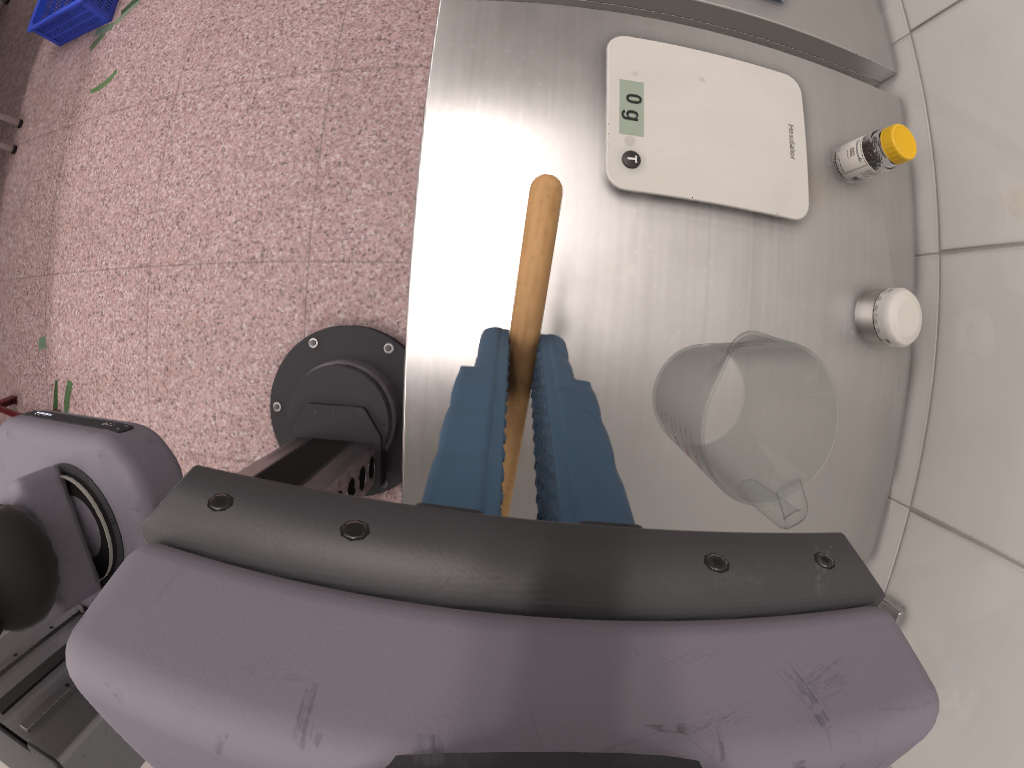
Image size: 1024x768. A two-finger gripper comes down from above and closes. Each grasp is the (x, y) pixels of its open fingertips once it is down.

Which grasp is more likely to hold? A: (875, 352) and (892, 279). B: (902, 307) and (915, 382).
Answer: A

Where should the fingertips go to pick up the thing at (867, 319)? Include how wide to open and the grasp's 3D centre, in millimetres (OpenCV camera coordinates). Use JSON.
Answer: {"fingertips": [[886, 280], [887, 354]], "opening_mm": 80, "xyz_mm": [403, -71, 415]}

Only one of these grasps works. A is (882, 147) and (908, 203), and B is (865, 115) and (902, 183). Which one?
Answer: B

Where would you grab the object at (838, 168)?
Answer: [[870, 121], [896, 178]]

